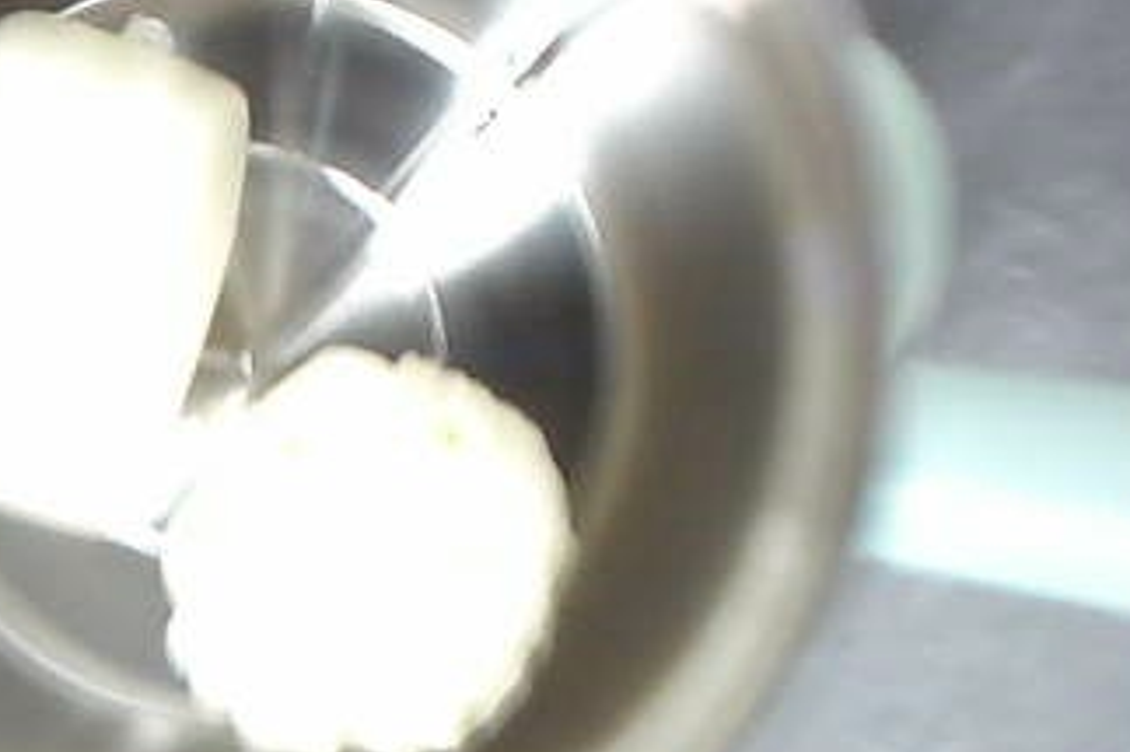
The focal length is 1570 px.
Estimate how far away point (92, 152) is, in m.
0.187
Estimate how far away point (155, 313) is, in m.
0.189
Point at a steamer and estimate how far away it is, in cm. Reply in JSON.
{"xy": [683, 683], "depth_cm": 18.1}
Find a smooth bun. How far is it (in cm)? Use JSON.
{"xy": [50, 271], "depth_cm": 18.6}
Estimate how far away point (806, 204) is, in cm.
16.0
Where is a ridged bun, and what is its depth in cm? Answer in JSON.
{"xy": [369, 557], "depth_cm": 19.6}
